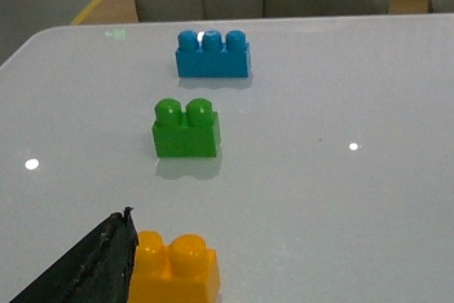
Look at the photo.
(1) With respect to the gripper, is the yellow block located on the left or on the right?
Solution: Left.
(2) remaining fingertip advance to the yellow block? A rough figure will do.
Solution: 176 millimeters.
